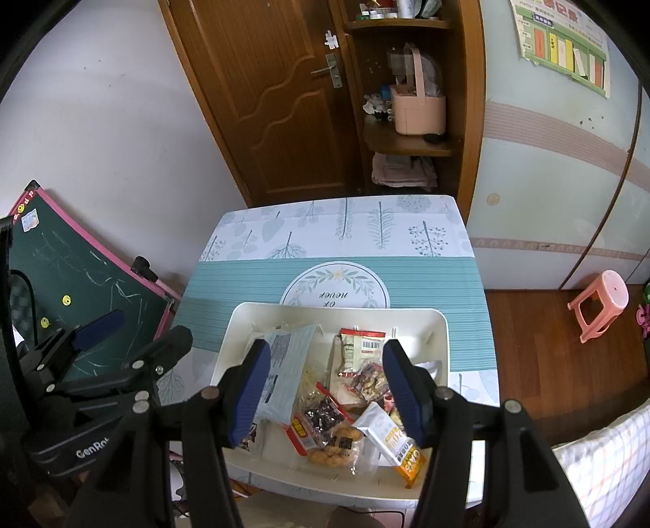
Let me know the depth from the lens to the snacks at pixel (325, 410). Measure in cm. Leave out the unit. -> 27.7
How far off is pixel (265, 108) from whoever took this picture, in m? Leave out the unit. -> 1.099
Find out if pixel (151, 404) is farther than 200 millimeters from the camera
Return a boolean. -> false
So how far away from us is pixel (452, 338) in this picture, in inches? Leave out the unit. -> 14.2
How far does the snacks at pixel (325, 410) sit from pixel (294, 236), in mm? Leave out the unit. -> 405
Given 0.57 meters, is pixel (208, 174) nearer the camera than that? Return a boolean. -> false
